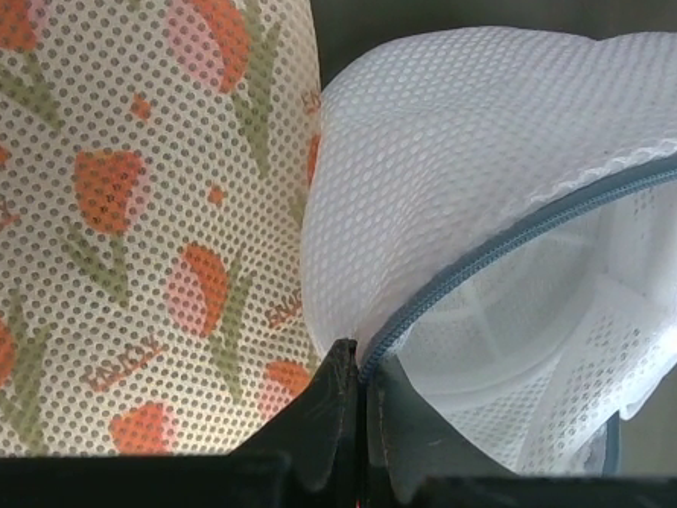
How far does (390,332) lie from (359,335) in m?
0.011

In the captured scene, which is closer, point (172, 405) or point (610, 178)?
point (610, 178)

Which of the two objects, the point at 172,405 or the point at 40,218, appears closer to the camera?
the point at 40,218

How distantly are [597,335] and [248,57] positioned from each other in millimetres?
136

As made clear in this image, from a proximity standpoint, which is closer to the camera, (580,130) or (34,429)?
(580,130)

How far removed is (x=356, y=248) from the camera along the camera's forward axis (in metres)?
0.154

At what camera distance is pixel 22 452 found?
0.171 metres

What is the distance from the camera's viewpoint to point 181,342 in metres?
0.179

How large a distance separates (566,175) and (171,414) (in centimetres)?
13.1

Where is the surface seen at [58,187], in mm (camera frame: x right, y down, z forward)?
(-74, -17, 159)

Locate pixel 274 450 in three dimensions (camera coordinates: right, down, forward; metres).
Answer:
(-0.009, 0.026, 0.078)

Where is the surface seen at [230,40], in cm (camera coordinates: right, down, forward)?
(-3.0, -5.9, 16.8)

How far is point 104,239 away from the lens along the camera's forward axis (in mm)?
165

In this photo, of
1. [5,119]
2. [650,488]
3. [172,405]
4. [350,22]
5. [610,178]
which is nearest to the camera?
[650,488]

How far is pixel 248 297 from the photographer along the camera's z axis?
0.193 meters

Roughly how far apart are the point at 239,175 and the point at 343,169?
0.032 m

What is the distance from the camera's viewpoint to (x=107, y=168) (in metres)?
0.162

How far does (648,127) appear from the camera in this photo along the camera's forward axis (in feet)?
0.426

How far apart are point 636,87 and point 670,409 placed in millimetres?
306

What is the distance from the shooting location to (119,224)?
16.5cm

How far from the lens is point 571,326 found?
19.2 cm

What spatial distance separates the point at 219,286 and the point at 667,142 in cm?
12.8

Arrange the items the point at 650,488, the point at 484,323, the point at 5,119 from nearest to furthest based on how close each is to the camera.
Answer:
the point at 650,488 < the point at 5,119 < the point at 484,323
